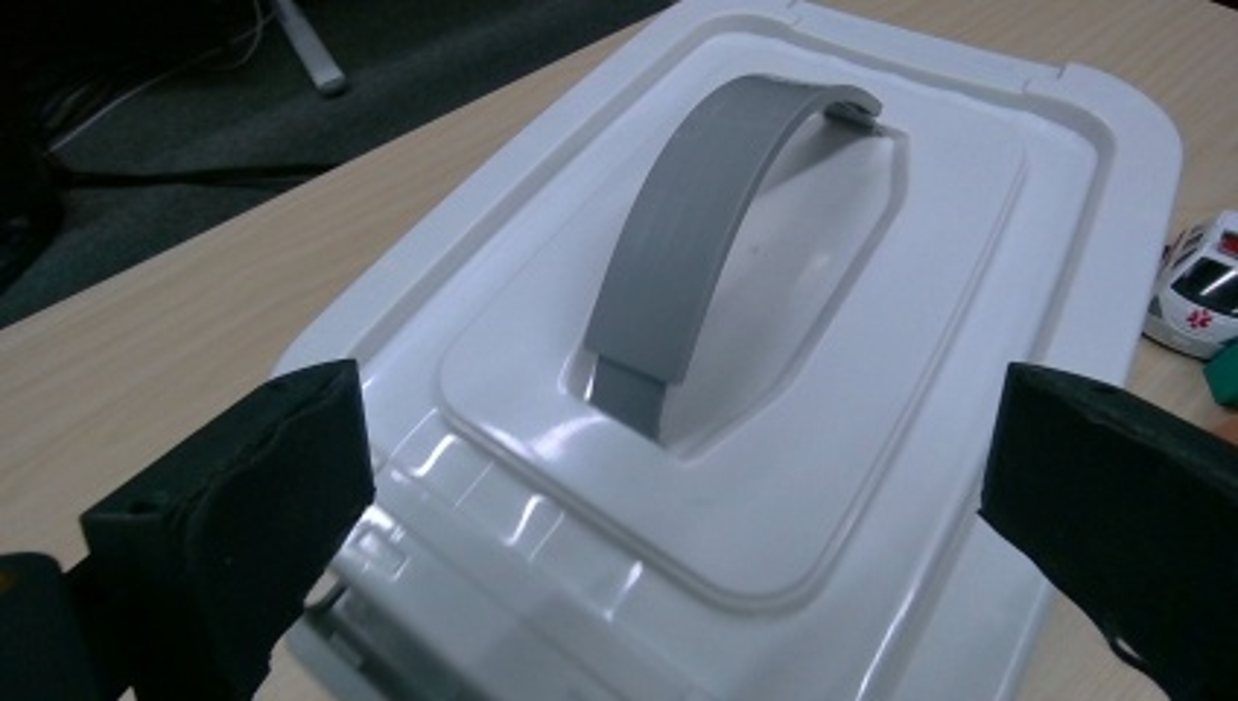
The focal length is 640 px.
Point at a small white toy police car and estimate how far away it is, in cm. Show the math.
Location: (1192, 311)
Edges: (1191, 229), (1191, 354)
Span in the image = 354 - 229 = 125 px
Real span: about 5.9 cm
Depth = focal length * real span / span in the image = 640 * 5.9 / 125 = 30.2 cm
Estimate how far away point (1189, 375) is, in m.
0.285
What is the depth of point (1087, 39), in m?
0.428
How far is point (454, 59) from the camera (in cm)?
159.5
